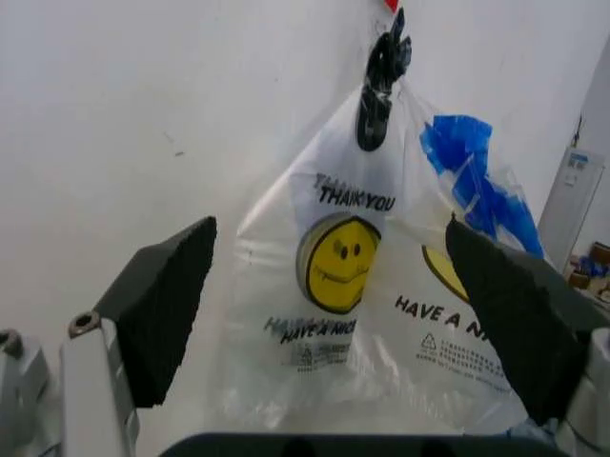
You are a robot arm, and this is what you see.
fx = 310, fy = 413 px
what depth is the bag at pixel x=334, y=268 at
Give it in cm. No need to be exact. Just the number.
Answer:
46
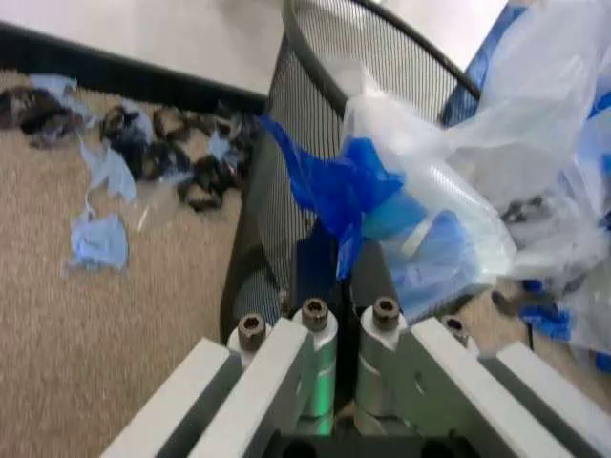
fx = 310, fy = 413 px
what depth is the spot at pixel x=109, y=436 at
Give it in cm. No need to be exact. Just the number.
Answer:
27
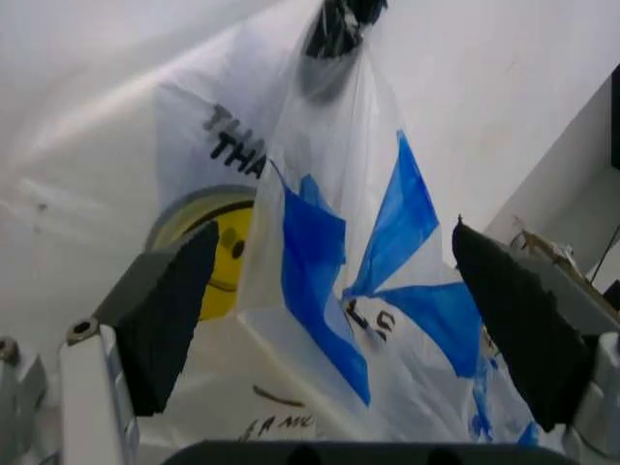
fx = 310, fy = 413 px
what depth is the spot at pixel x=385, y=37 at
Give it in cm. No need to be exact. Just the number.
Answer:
31
